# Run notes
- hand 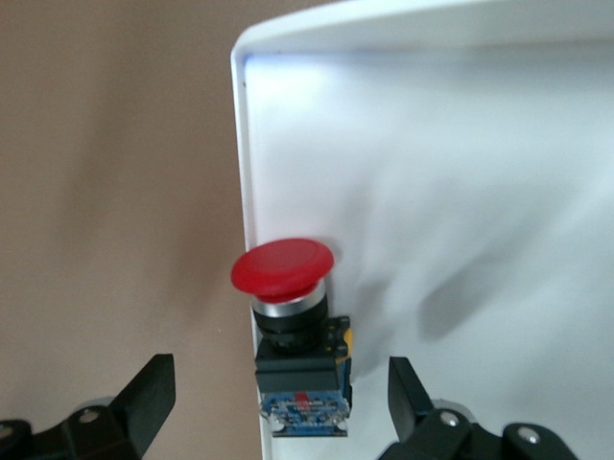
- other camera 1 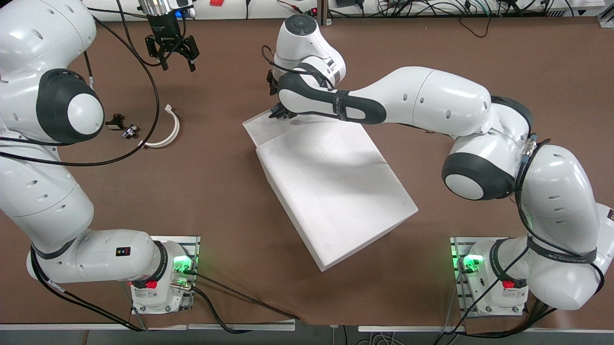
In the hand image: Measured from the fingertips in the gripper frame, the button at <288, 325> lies 0.2 centimetres right, 2.4 centimetres up and 1.3 centimetres back.
